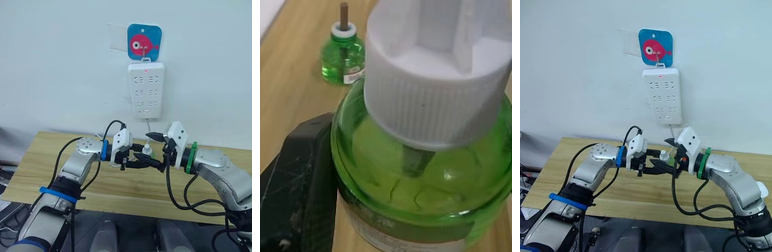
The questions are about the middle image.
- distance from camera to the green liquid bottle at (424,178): 3 inches
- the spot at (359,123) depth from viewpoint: 3 inches
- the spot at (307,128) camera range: 3 inches
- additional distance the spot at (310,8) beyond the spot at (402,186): 15 inches
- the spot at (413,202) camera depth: 3 inches
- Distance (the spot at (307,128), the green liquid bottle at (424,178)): 1 inch
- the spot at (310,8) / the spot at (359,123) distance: 16 inches
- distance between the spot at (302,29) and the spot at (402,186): 15 inches
